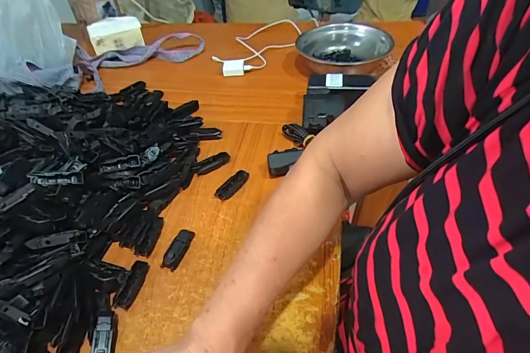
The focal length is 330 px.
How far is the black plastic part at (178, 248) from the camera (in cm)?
46.3
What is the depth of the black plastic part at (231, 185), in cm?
53.2
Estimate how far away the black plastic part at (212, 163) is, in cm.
56.8
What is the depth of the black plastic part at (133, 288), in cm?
42.8
